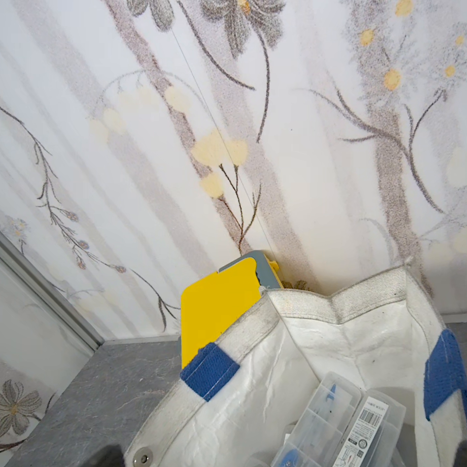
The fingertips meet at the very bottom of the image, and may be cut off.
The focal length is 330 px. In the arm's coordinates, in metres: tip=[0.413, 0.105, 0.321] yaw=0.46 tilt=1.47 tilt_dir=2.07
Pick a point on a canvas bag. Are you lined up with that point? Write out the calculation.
Canvas bag: pixel (371, 333)
Going straight down, the gripper lands: below the image
Error right in the image ≈ 0.033 m
Error up in the image ≈ 0.160 m
Image right, in the arm's axes = (cos(yaw), sin(yaw)) = (cos(0.46), sin(0.46)) = (0.896, 0.444)
Image up, in the arm's axes = (-sin(yaw), cos(yaw)) = (-0.444, 0.896)
Move = error right × image right + error up × image up = 0.033 × (0.896, 0.444) + 0.160 × (-0.444, 0.896) = (-0.041, 0.158) m
Goal = tip + move = (0.413, 0.105) + (-0.041, 0.158) = (0.372, 0.263) m
Distance to move = √((-0.041)² + 0.158²) = 0.163 m
Lined up (within 0.02 m)? 0.163 ≥ 0.02, so no
